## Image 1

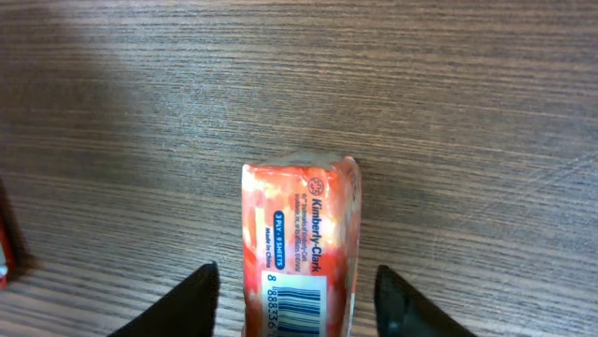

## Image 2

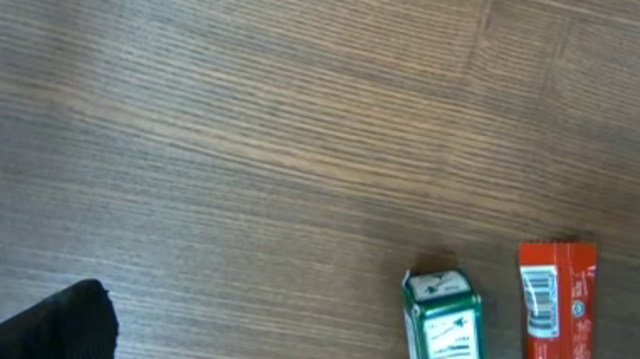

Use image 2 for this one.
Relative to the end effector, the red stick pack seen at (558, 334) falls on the right.
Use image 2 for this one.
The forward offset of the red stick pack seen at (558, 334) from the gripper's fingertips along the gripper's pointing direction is eleven centimetres.
